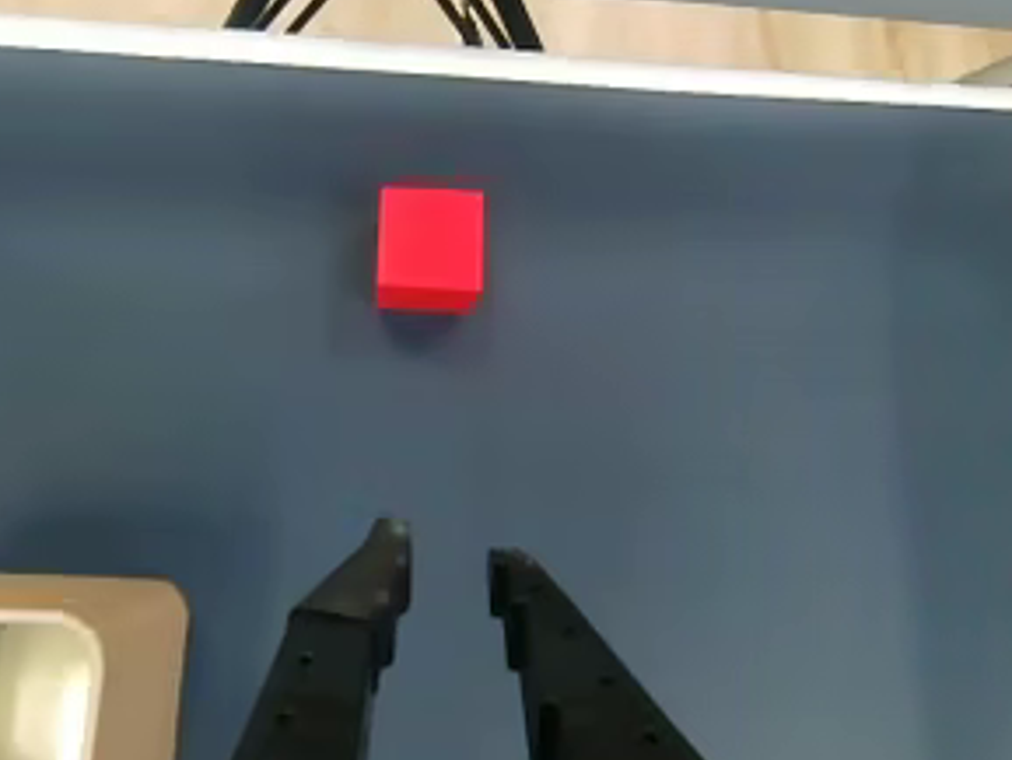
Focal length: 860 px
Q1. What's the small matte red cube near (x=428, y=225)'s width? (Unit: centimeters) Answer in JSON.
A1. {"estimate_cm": 3.1}

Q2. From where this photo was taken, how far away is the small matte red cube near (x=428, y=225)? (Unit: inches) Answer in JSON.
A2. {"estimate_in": 9.9}

